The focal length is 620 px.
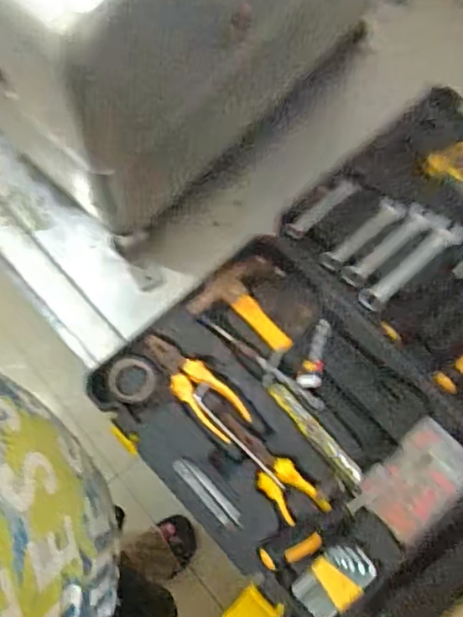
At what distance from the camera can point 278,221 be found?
726mm

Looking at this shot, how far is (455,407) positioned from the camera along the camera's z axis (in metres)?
0.637

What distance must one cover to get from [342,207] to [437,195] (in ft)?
0.338

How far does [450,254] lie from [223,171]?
0.269 metres

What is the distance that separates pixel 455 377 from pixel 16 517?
49.2 cm

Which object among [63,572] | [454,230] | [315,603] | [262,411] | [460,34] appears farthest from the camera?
[460,34]

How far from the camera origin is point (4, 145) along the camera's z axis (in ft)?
2.598

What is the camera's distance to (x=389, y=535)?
589 millimetres

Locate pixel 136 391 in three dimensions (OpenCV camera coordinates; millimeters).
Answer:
(-101, 90, 645)

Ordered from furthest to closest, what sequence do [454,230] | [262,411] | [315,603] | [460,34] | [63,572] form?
[460,34]
[454,230]
[262,411]
[315,603]
[63,572]

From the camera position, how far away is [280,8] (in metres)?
0.625

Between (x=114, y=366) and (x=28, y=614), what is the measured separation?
391 mm

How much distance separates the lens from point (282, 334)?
0.670 m

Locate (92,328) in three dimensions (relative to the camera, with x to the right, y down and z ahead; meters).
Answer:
(-0.165, 0.027, 0.736)

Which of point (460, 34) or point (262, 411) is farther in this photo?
point (460, 34)

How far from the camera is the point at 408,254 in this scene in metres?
0.708

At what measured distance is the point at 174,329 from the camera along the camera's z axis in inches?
26.27

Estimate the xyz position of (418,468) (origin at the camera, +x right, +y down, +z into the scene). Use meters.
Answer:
(0.190, 0.163, 0.613)

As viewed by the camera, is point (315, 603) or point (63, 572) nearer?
point (63, 572)

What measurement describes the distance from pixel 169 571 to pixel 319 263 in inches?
35.39

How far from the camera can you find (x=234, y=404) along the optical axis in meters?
0.643

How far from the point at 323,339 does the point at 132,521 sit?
2.906 feet

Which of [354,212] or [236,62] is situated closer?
[236,62]
